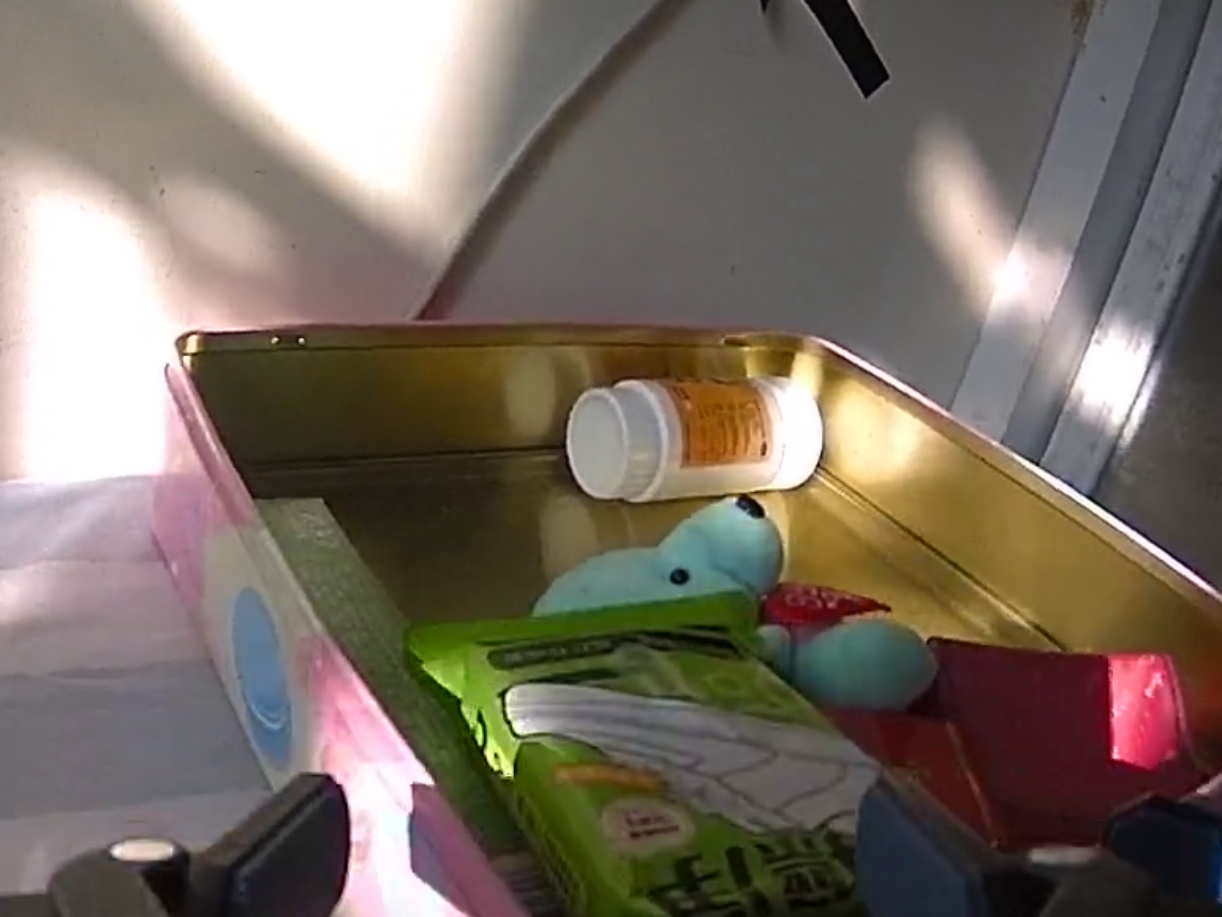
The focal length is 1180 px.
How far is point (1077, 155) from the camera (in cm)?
61.8
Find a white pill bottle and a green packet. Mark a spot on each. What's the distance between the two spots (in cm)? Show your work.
White pill bottle: at (691, 441), depth ≈ 48.2 cm
Green packet: at (691, 789), depth ≈ 22.6 cm
Gap in the image plane ≈ 8.8 cm
Depth gap = 48.2 − 22.6 = 25.6 cm
Straight-line distance = √(gap in the image plane² + depth gap²) = √(8.8² + 25.6²) = 27.1 cm
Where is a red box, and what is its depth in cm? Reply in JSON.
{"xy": [1072, 716], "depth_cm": 33.9}
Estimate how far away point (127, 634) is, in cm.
35.0
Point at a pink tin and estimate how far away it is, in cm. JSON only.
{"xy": [310, 677], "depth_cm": 26.4}
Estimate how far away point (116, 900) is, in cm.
8.7
